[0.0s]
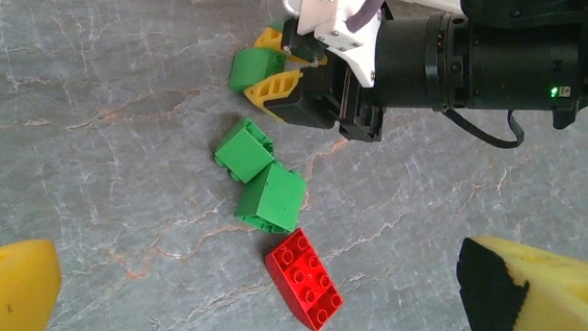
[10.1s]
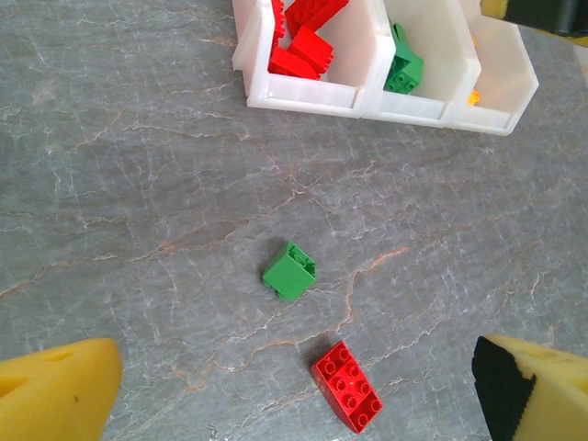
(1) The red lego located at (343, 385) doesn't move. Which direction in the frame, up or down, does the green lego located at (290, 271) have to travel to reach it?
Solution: down
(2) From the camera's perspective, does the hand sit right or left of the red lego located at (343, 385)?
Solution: left
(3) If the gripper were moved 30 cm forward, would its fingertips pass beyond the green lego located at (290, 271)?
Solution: Yes.
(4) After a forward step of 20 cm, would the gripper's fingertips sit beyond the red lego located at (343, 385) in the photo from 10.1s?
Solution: Yes.
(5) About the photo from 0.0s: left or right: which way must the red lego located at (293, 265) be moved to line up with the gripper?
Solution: left
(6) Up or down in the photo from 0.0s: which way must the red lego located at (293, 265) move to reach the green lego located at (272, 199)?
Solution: up
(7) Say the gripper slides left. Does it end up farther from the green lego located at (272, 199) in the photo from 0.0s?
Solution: Yes.
